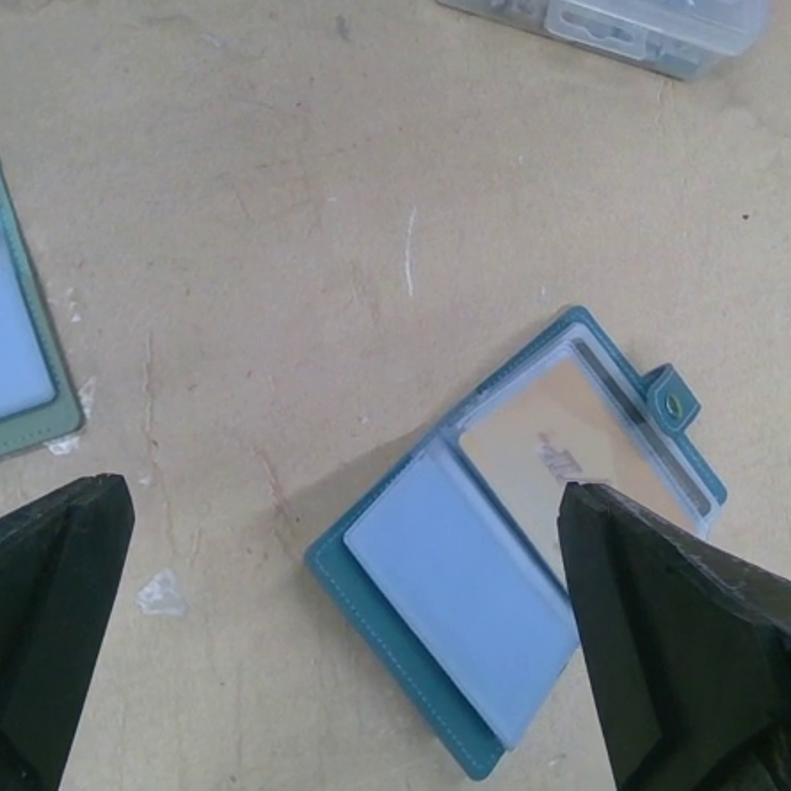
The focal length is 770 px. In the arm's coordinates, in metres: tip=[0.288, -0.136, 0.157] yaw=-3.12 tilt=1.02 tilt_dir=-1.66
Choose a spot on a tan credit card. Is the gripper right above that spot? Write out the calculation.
Tan credit card: at (551, 439)
Where the gripper would land: (289, 495)
Error right in the picture ≈ 0.098 m
Error up in the picture ≈ 0.022 m
Picture right, in the arm's axes = (cos(yaw), sin(yaw)) = (cos(-3.12), sin(-3.12)) = (-1.000, -0.022)
Picture up, in the arm's axes = (-sin(yaw), cos(yaw)) = (0.022, -1.000)
Move = error right × picture right + error up × picture up = 0.098 × (-1.000, -0.022) + 0.022 × (0.022, -1.000) = (-0.098, -0.024) m
Target = tip + move = (0.288, -0.136) + (-0.098, -0.024) = (0.190, -0.160) m
Distance to move = √((-0.098)² + (-0.024)²) = 0.101 m
Lined up (within 0.02 m)? 0.101 ≥ 0.02, so no
